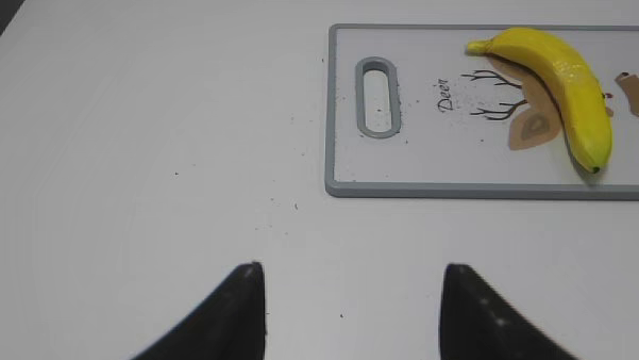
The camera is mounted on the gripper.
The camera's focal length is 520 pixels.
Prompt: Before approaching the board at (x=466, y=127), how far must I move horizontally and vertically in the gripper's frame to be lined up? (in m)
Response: right by 0.106 m, then down by 0.061 m

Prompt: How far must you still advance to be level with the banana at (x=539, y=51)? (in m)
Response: roughly 0.398 m

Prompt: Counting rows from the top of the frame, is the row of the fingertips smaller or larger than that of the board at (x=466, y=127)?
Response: larger

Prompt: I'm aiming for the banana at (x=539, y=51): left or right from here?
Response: right

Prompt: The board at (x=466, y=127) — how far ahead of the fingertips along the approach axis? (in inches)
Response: roughly 13.8 in

